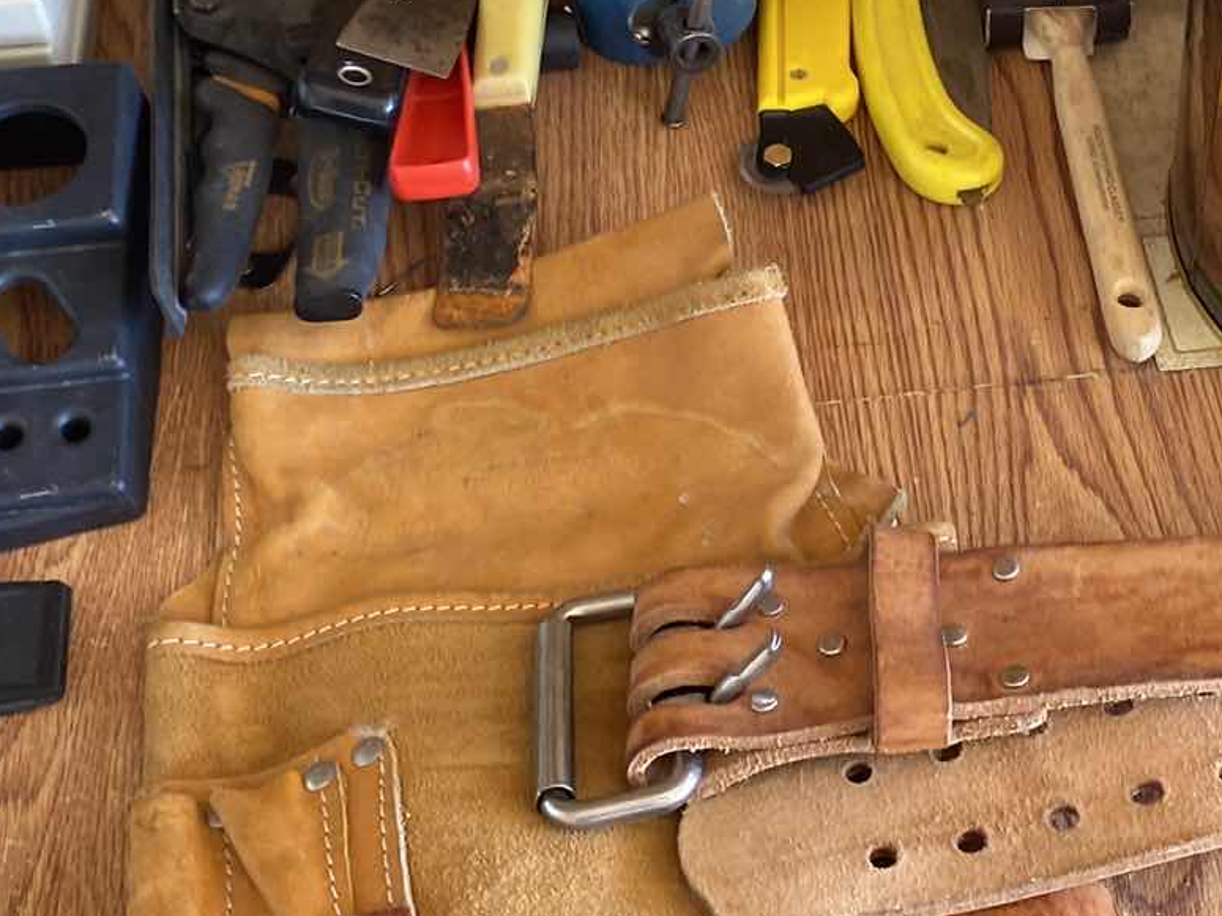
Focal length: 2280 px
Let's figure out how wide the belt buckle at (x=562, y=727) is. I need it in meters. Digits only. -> 0.053
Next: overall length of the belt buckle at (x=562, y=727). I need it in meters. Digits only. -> 0.079
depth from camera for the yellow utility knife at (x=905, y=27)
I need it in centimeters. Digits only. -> 71.6
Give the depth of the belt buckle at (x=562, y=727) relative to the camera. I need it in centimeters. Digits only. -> 55.4
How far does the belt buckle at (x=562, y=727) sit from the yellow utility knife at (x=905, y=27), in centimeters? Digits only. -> 25.5
